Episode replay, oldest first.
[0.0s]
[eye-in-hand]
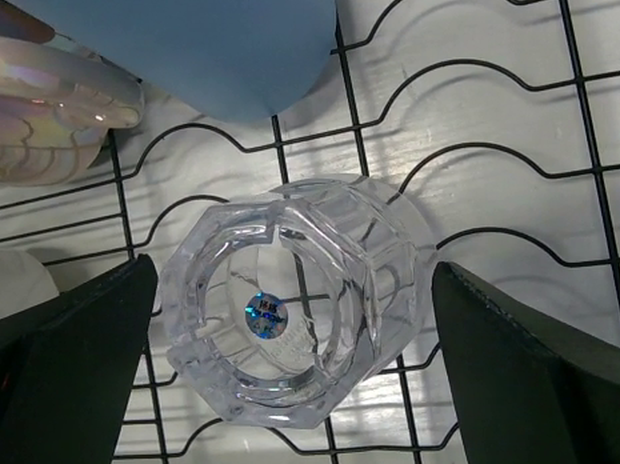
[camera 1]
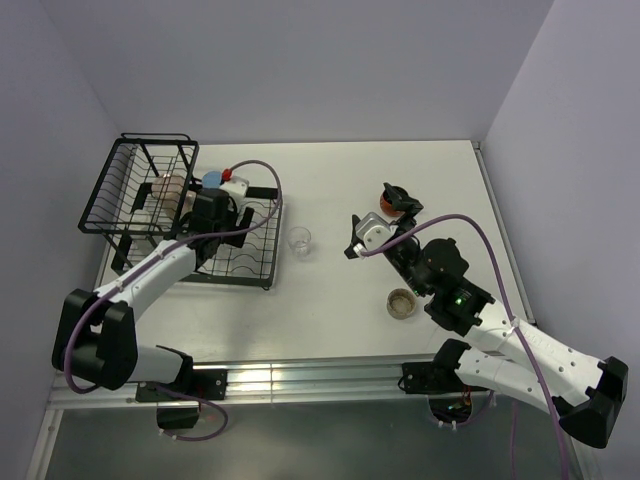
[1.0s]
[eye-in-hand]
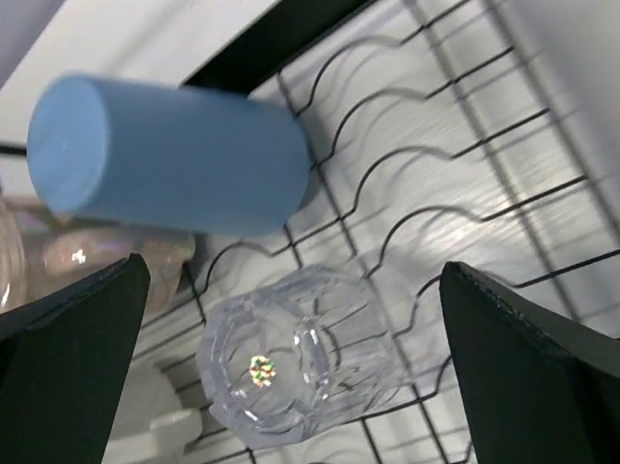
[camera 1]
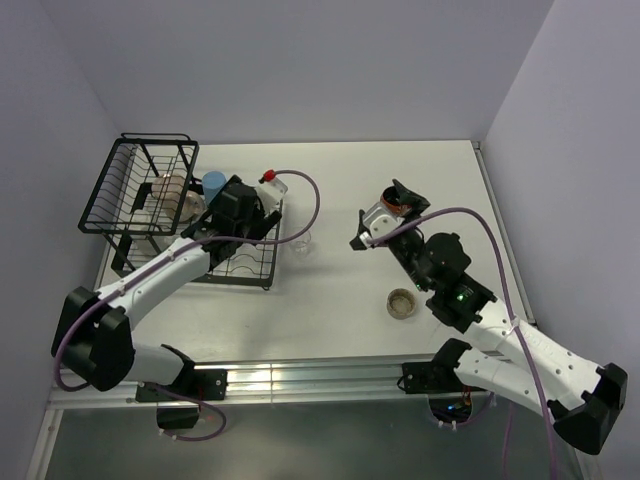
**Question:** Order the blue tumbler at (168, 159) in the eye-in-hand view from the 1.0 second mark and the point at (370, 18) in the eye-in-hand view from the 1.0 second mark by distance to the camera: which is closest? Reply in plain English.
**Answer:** Pretty sure it's the blue tumbler at (168, 159) in the eye-in-hand view from the 1.0 second mark.

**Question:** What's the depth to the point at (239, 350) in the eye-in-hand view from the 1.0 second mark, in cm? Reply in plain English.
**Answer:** 22.5 centimetres.

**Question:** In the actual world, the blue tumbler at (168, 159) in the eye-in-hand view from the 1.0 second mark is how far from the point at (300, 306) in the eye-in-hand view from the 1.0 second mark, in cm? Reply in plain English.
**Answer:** I'd say 8.7 centimetres.

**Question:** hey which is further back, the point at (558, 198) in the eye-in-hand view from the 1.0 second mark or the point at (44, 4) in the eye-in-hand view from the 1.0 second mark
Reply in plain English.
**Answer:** I think the point at (44, 4) in the eye-in-hand view from the 1.0 second mark.

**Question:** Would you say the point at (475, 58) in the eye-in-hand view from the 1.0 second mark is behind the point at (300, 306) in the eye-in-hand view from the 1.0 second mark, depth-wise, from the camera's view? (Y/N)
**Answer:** Y

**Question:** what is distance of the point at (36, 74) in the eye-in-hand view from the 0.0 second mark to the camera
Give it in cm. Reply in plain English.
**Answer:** That's 17.5 centimetres.

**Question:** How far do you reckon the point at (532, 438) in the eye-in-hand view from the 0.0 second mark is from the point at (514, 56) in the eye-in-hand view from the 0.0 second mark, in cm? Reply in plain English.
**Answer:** About 18.7 centimetres apart.

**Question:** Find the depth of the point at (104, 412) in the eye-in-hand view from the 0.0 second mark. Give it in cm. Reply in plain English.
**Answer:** Estimated at 11.8 centimetres.

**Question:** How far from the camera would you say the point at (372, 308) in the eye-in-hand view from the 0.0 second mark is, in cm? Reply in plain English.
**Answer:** It's 14.2 centimetres away.

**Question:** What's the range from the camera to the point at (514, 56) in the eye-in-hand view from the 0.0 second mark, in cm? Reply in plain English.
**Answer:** That's 22.5 centimetres.

